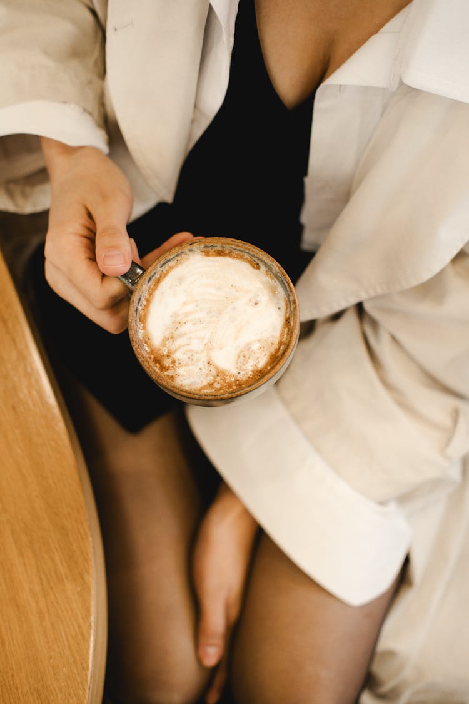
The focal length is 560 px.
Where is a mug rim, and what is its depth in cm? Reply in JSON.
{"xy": [263, 377], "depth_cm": 31.7}
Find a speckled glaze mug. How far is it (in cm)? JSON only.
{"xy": [213, 320], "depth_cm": 33.3}
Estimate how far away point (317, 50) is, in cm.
38.2
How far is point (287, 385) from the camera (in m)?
0.431
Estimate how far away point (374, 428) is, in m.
0.405
